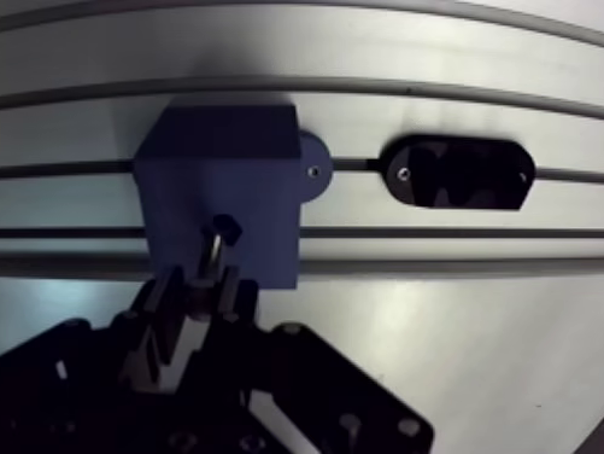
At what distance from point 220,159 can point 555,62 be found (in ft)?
0.691

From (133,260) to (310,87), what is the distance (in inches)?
6.69

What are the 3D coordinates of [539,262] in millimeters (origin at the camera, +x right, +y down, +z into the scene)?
(187, 27, 329)

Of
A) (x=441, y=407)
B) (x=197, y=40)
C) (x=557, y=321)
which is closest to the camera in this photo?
(x=197, y=40)

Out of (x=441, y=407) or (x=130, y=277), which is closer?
(x=130, y=277)

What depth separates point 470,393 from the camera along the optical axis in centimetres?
40.5

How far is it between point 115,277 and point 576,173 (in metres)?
0.339

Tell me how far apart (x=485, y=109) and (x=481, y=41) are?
4.3 cm

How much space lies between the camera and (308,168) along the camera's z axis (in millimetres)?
267

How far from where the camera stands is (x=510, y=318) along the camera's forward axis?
34.9 centimetres

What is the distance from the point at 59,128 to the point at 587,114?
345 millimetres

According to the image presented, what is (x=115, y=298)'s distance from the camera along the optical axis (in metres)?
0.312

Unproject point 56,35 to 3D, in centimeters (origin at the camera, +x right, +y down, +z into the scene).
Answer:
(-13.8, -11.0, 21.9)

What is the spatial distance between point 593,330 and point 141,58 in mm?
433

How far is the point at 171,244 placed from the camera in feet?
0.717

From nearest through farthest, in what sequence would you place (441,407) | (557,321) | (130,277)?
(130,277) → (557,321) → (441,407)

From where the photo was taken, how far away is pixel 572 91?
25.2 centimetres

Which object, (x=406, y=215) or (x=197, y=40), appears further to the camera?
(x=406, y=215)

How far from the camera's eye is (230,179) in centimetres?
20.2

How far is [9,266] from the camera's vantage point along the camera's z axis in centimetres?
30.2

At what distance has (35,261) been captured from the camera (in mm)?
306

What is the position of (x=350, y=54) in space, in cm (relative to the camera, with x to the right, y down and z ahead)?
(2.7, -9.4, 24.0)

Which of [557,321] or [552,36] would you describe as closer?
[552,36]
